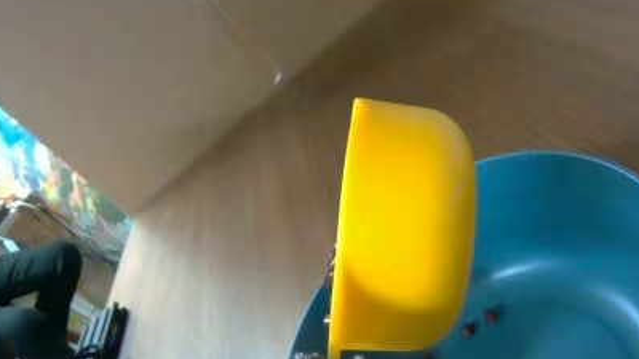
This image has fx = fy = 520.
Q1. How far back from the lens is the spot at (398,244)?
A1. 0.100 meters

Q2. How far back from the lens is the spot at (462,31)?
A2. 0.619 meters

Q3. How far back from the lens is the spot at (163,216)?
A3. 0.882 meters

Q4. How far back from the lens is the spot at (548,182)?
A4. 0.223 meters

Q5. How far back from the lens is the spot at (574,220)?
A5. 0.224 meters

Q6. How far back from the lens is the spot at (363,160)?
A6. 0.105 meters

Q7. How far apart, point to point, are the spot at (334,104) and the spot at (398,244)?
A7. 0.639 meters

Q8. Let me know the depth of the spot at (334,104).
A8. 0.728 meters

